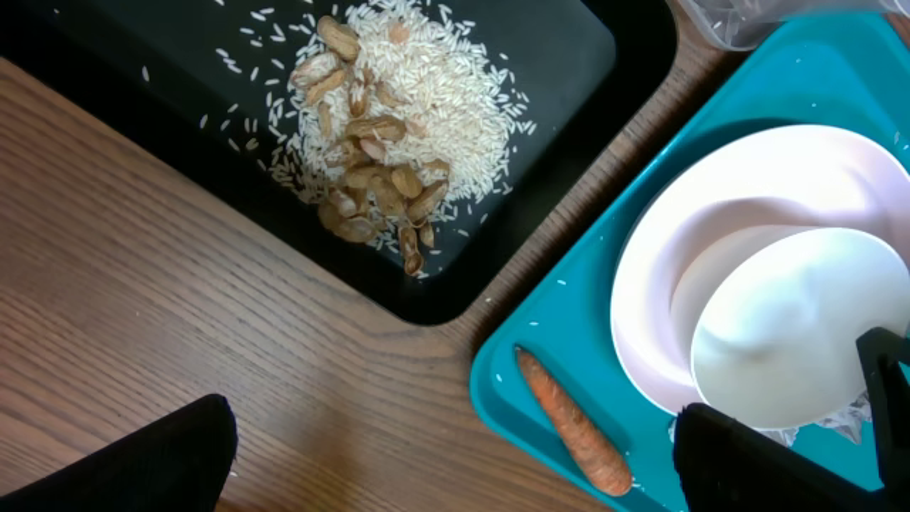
To face the black tray seen at (589, 49) head-on, the arm should shift in its camera frame up.
Expressed in the hand's own frame, the displacement to the teal tray seen at (826, 73) is 8 inches right, 2 inches up and 8 inches forward.
For alignment with the black tray seen at (589, 49), the direction of travel is right.
Along the camera's viewing axis, the black tray seen at (589, 49) is 9 inches out.
